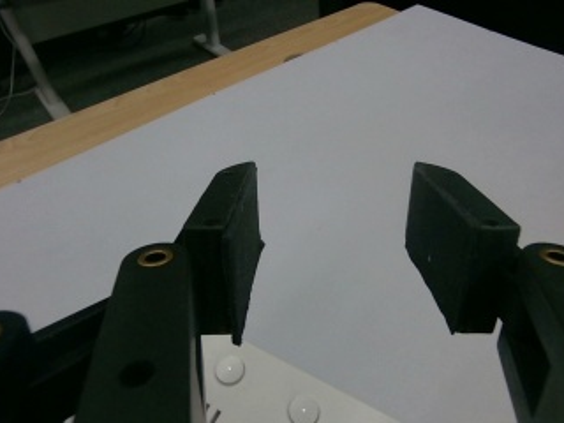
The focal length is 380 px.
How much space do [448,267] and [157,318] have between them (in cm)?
6.2

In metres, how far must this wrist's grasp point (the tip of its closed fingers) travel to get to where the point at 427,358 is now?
0.164

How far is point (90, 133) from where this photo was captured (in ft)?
1.343

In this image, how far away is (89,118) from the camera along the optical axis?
0.428 meters

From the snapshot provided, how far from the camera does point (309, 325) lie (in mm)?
246

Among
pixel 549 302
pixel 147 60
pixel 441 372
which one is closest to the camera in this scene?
pixel 549 302

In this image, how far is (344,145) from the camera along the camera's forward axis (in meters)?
0.368

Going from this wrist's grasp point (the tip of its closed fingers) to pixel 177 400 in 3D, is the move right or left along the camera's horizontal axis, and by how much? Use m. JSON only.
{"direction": "left", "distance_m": 0.031}

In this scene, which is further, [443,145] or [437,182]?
[443,145]

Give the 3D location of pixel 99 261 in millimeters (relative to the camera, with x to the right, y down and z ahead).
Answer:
(-130, 36, 284)

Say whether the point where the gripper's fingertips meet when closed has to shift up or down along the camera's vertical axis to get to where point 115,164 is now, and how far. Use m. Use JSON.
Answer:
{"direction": "up", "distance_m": 0.044}

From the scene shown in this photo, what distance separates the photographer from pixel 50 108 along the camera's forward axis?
1.536 m

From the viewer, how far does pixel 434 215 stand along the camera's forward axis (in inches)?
3.61

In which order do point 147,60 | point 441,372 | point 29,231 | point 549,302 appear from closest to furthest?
point 549,302 < point 441,372 < point 29,231 < point 147,60

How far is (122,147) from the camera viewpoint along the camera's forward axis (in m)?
0.370

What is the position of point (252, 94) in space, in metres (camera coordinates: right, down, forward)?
(-0.031, -0.130, 0.427)

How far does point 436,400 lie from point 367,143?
0.235m

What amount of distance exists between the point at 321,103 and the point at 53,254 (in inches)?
11.33

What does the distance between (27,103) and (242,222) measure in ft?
6.149

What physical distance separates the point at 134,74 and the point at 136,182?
1602 millimetres

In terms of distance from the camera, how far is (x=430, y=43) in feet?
1.691

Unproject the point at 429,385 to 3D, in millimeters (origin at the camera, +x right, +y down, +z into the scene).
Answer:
(86, 102, 218)

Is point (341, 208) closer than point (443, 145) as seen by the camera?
Yes

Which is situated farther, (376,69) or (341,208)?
(376,69)

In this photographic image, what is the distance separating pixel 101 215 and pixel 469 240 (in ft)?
0.980

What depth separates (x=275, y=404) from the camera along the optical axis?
0.187 m

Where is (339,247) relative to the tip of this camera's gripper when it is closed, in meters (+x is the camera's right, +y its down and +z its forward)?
(0.026, 0.025, 0.176)
